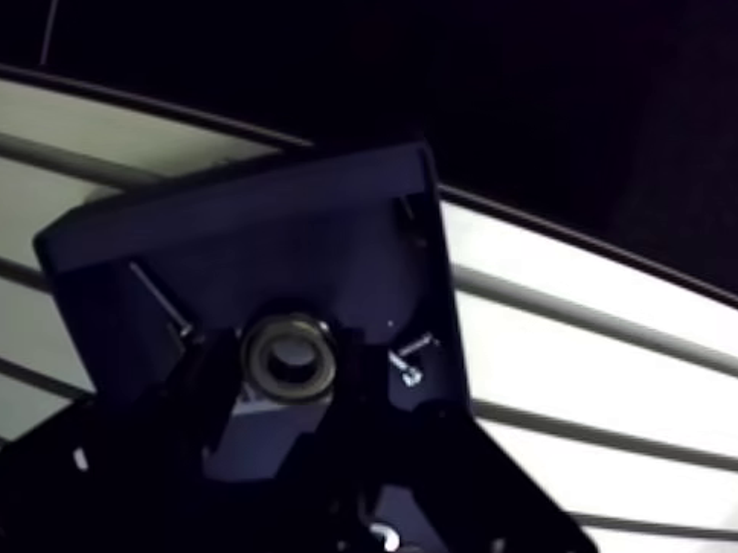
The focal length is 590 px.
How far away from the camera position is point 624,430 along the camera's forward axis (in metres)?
0.228

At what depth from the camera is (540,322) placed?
207mm

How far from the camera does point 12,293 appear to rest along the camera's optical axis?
206 millimetres

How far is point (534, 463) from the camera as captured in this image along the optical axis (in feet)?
0.772

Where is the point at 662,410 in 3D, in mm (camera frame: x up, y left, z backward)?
(-57, -126, -224)

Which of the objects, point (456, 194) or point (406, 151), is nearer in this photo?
point (406, 151)

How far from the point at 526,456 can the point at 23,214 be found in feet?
0.738

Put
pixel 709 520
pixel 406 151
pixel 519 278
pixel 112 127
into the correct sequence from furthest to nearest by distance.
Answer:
pixel 709 520 → pixel 519 278 → pixel 112 127 → pixel 406 151

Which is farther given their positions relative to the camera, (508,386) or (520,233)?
(508,386)

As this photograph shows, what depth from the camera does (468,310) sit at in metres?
0.205

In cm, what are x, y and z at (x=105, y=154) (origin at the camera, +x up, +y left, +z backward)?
(4.2, 9.0, -18.3)

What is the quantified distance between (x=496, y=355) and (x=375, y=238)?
67 mm

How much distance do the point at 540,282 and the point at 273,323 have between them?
0.308 ft

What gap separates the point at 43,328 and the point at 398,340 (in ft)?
0.472

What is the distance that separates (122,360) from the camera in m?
0.193

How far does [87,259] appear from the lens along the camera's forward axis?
0.545ft

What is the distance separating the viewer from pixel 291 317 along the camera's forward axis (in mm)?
174

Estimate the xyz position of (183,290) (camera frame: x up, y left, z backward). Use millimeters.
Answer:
(-4, 64, -195)

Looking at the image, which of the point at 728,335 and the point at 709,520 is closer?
the point at 728,335

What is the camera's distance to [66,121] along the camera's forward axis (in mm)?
179

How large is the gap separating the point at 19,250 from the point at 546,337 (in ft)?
0.672

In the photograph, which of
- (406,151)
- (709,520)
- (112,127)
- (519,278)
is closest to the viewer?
(406,151)
